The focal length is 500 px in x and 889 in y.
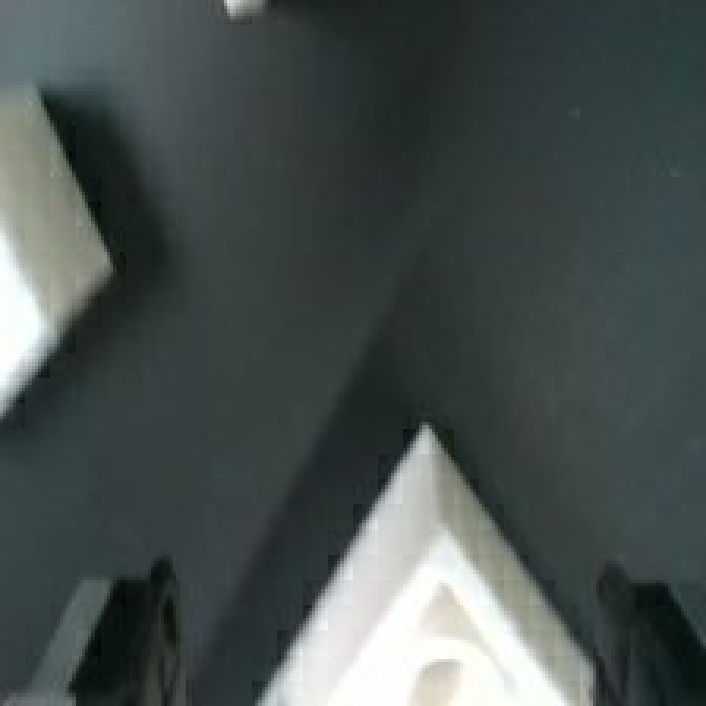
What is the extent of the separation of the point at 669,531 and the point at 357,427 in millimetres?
100

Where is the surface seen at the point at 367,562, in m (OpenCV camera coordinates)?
(0.003, 0.036, 0.148)

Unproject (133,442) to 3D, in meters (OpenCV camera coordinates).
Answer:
(-0.068, 0.016, 0.152)

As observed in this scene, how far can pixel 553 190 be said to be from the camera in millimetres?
134

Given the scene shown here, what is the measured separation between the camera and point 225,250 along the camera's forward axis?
0.456 ft

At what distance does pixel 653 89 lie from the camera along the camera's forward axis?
0.128 meters

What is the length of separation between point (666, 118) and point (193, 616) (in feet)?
0.532

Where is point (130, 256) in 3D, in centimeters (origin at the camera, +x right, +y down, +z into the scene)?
(-6.4, -1.4, 14.0)

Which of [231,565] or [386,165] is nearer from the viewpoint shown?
[386,165]

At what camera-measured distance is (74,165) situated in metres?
0.134

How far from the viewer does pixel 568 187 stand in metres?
0.134

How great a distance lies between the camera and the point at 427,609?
0.129 m

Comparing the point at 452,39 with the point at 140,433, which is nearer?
the point at 452,39

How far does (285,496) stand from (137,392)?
0.047 m

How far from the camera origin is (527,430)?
14.9 cm

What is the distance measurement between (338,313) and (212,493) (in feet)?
0.171

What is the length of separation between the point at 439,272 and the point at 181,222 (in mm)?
72

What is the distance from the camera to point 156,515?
0.516 feet

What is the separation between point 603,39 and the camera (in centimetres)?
12.6

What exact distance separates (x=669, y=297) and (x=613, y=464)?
3.2 cm

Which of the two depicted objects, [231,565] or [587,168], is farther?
[231,565]
